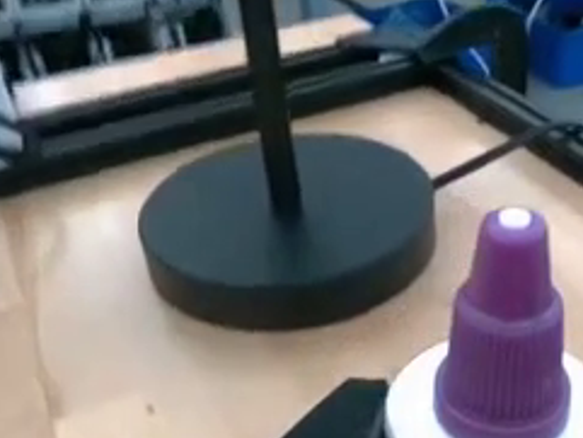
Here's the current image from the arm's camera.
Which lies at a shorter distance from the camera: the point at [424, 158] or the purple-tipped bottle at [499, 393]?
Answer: the purple-tipped bottle at [499, 393]
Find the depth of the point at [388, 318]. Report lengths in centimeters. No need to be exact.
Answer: 36 centimeters
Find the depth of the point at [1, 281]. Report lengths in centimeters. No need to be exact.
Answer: 43 centimeters
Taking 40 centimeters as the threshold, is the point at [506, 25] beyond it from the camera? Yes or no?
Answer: yes
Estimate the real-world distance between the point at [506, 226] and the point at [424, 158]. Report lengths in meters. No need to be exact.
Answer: 0.42 meters
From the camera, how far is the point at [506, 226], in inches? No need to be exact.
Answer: 3 inches
